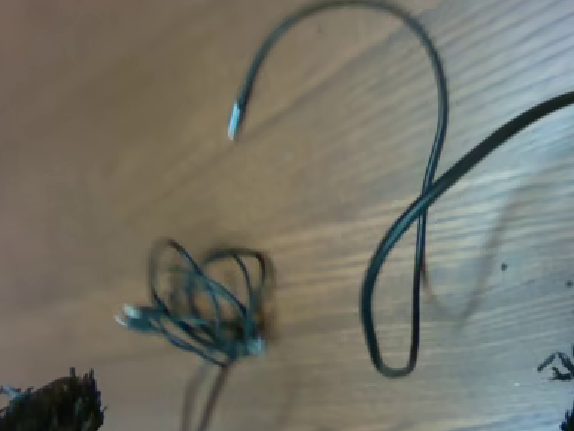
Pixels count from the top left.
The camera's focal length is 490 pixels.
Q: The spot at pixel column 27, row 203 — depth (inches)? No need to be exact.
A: ~24 in.
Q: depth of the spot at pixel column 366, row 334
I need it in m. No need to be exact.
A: ~0.37 m.
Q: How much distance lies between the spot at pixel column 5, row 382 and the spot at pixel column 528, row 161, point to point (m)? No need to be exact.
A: ~0.71 m.
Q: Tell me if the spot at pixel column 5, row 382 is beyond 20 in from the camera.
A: Yes.
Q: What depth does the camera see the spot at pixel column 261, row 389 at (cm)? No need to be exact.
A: ~43 cm.
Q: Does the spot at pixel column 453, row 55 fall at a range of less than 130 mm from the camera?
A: No.
